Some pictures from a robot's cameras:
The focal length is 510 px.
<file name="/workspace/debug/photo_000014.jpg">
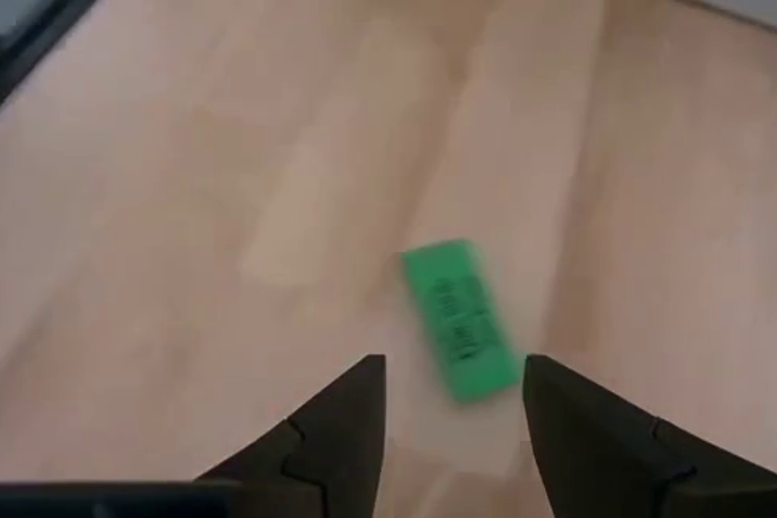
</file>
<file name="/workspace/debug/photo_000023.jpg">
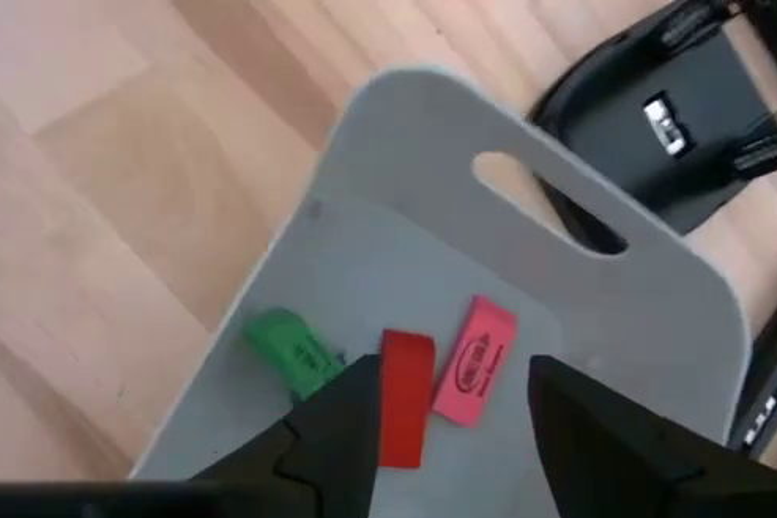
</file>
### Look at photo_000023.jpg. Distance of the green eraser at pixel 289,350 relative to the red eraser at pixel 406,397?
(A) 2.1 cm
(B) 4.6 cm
B

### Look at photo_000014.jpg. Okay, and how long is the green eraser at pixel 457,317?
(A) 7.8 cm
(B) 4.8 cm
B

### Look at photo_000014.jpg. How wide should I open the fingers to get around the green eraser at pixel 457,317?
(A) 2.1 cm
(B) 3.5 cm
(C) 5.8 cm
A

